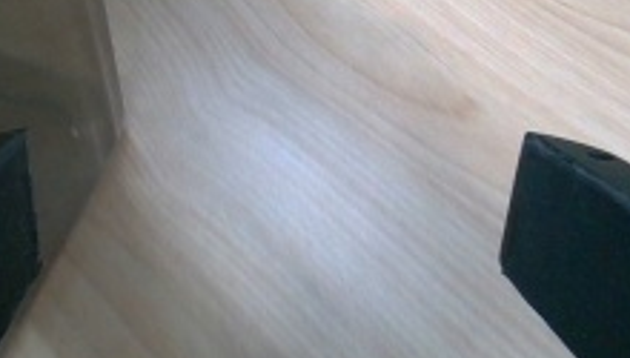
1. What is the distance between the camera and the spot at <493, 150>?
6.8 inches.
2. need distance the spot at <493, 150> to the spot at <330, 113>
1.7 inches.
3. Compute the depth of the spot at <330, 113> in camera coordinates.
6.9 inches.
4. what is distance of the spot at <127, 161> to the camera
6.5 inches.
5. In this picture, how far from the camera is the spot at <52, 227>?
5.8 inches.
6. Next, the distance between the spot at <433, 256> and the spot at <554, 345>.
1.2 inches.
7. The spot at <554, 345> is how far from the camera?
5.8 inches.
